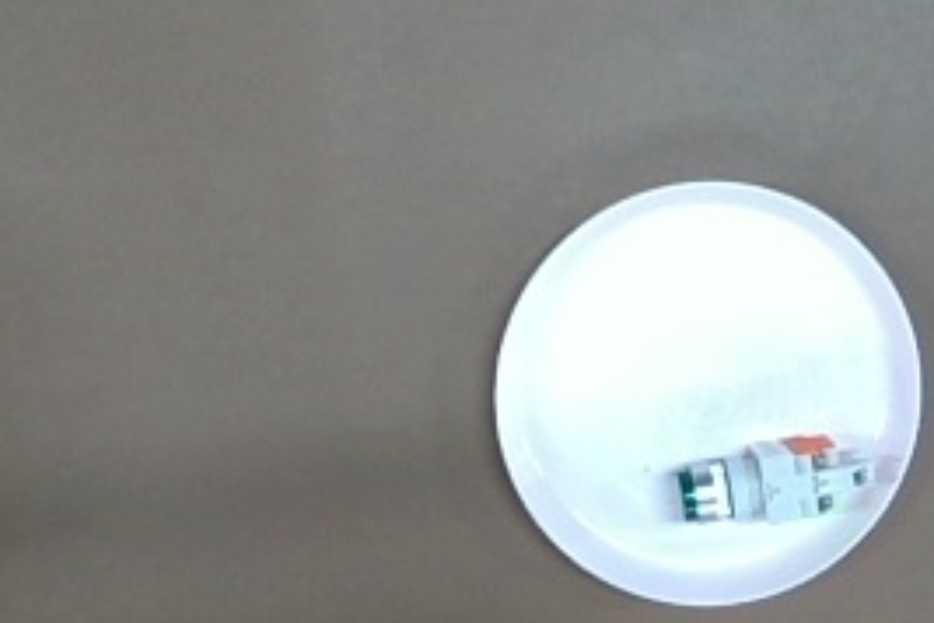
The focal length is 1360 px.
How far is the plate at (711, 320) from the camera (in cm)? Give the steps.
True span ≈ 18.7 cm
Opposite edges: (494, 393), (921, 393)
Span in pixels = 921 − 494 = 427 px
Depth = focal length × true span ÷ span in pixels = 1360 × 18.7 ÷ 427 = 59.6 cm
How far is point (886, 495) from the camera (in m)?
0.595
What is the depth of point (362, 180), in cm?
58.9
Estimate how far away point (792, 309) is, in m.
0.595
